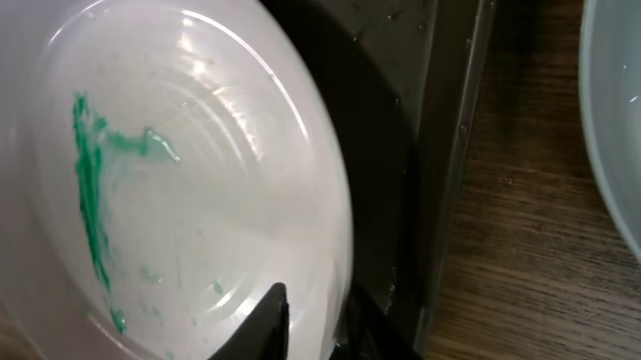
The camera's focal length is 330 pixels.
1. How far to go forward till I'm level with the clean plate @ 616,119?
0.8 cm
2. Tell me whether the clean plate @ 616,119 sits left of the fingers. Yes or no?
no
